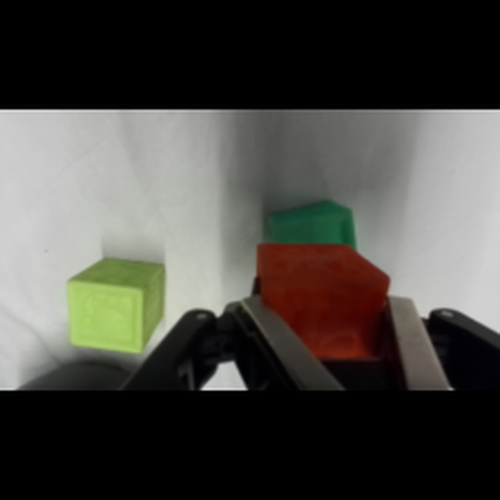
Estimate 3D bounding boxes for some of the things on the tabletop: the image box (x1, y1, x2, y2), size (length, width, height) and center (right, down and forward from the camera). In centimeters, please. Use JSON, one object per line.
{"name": "lime green block", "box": [67, 259, 165, 353], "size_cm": [5.9, 5.8, 4.9], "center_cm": [-10.4, 4.2, 22.3]}

